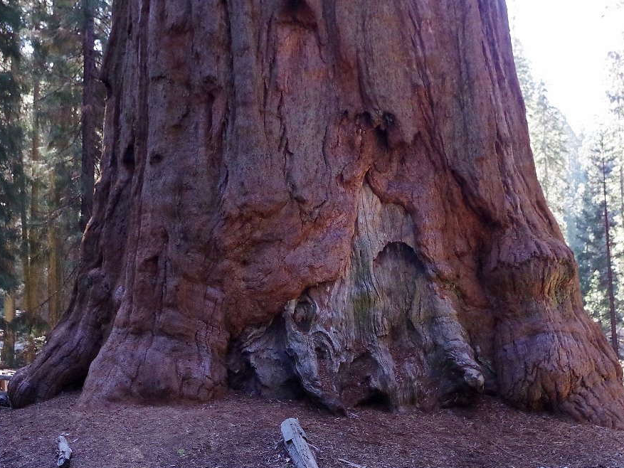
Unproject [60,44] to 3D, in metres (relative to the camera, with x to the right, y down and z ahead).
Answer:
(-6.76, -5.10, 18.62)

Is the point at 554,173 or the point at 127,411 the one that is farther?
the point at 554,173

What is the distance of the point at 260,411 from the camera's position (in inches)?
236

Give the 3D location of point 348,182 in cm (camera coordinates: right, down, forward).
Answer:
(36, -50, 671)

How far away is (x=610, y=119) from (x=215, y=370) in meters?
25.3

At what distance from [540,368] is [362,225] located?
6.96 feet

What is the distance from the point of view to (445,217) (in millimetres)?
6968

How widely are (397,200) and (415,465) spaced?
2681 mm

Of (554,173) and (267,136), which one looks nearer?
(267,136)

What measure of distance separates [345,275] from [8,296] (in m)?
12.1

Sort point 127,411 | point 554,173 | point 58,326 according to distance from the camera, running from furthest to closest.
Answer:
point 554,173 → point 58,326 → point 127,411

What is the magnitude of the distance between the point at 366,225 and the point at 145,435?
2835 mm

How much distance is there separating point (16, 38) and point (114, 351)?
12.4 metres

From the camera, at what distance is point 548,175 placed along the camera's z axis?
3500cm

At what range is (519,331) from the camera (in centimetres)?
664

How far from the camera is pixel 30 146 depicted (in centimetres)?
2707

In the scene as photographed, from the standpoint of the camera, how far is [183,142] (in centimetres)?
687

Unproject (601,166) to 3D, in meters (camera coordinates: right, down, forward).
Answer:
(9.00, -2.09, 21.58)

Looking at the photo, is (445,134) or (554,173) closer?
(445,134)

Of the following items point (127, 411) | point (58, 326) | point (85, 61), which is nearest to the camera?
point (127, 411)

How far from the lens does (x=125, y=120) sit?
25.4 feet

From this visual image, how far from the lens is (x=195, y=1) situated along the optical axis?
6839mm

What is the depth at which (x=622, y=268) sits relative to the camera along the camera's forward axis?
20556 millimetres
